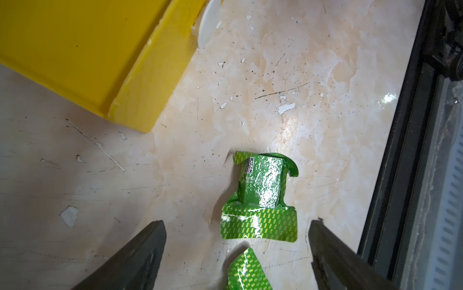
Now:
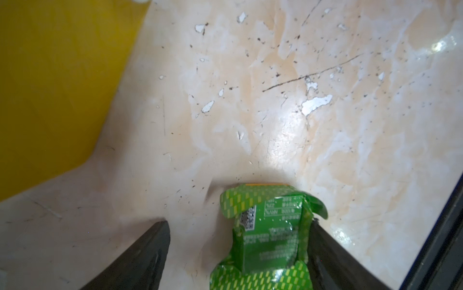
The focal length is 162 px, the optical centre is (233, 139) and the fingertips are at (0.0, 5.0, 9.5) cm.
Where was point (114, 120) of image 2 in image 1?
[168, 109]
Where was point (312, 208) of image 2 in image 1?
[287, 165]
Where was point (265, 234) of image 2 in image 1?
[259, 179]
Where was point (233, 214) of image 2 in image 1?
[241, 161]
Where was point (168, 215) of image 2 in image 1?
[195, 173]
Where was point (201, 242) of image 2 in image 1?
[216, 196]
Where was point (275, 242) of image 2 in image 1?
[265, 186]
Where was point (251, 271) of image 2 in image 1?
[249, 204]
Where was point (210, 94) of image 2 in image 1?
[225, 98]
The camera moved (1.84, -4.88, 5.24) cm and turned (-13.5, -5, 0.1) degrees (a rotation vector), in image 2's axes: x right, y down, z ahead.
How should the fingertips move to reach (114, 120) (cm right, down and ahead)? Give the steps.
Same point in image 1: (168, 109)
Lens distortion: small
Without the rotation = (168, 109) rotated by (13.5, 5, -0.1) degrees = (180, 69)
Disparity in x = 180 - 114 = 66 px
Pixels from centre = 180 - 233 = -53 px
Depth = (focal length · move right - pixels from centre · move ahead) / disparity = (162 · 1.84 - (-53) · 5.24) / 66 = (298.08 - (-277.72)) / 66 = 575.8 / 66 = 8.7 cm
Right of the camera = (x - centre x) · depth / focal length = (114 - 233) · 8.7 / 162 = -6.4 cm
Down from the camera = (y - centre y) · depth / focal length = (120 - 139) · 8.7 / 162 = -1.0 cm
Offset = (right, down, depth) - fingertips = (-6.4, -1.0, 8.7) - (0.0, 5.0, 9.5) = (-6.4, -6.0, -0.8) cm
If I closed now, would that point be between the fingertips? no
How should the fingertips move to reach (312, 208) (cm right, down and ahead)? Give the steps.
Same point in image 1: (287, 165)
Lens distortion: small
Without the rotation = (287, 165) rotated by (13.5, 5, -0.1) degrees = (303, 127)
Disparity in y = 127 - 208 = -81 px
Pixels from centre = 127 - 139 = -12 px
Depth = (focal length · move down - pixels from centre · move ahead) / disparity = (162 · (-4.88) - (-12) · 5.24) / (-81) = (-790.56 - (-62.88)) / (-81) = -727.68 / (-81) = 9.0 cm
Right of the camera ≈ 4.4 cm
Down from the camera ≈ 3.6 cm
Offset = (right, down, depth) - fingertips = (4.4, 3.6, 9.0) - (0.0, 5.0, 9.5) = (4.4, -1.4, -0.5) cm
If I closed now, would that point be between the fingertips? maybe
